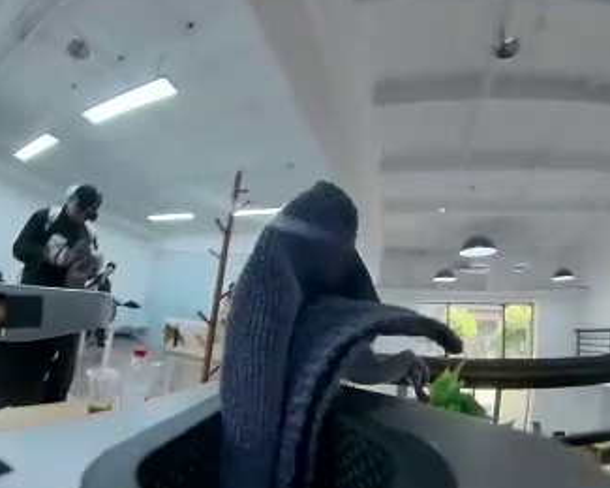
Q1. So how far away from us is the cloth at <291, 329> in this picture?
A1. 8.4 centimeters

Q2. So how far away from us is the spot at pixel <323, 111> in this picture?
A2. 143.4 centimeters

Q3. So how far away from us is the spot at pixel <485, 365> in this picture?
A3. 65.7 centimeters

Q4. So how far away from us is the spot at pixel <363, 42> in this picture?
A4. 236.0 centimeters

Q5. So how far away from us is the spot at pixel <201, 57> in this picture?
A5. 252.3 centimeters

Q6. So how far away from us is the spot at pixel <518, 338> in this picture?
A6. 497.7 centimeters

